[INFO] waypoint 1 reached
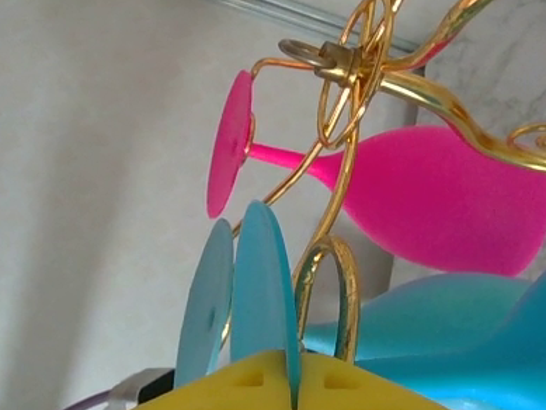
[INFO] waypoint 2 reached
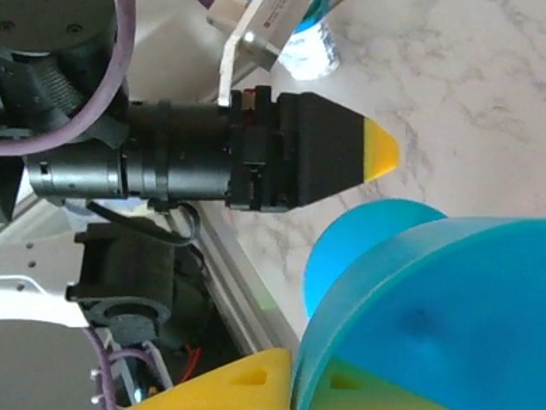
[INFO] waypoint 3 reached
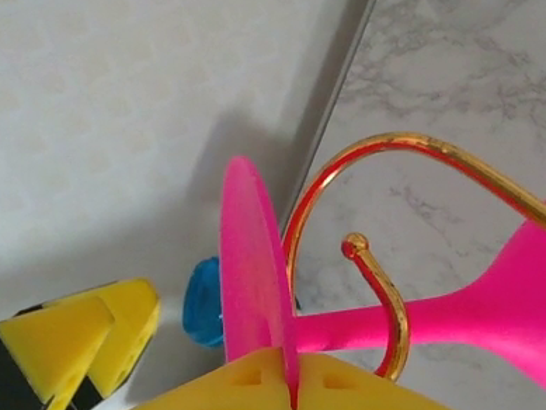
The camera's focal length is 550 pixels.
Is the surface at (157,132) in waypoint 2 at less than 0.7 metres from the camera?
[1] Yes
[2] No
[1]

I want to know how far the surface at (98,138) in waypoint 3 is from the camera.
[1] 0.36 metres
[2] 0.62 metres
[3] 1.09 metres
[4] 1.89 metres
[2]

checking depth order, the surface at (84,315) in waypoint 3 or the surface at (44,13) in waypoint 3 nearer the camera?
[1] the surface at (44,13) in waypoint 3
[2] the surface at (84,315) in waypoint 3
[2]

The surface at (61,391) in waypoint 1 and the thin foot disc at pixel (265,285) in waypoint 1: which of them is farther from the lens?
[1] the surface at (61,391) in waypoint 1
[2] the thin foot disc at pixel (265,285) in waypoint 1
[1]

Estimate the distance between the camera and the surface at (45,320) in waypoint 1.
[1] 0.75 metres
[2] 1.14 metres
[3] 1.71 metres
[1]

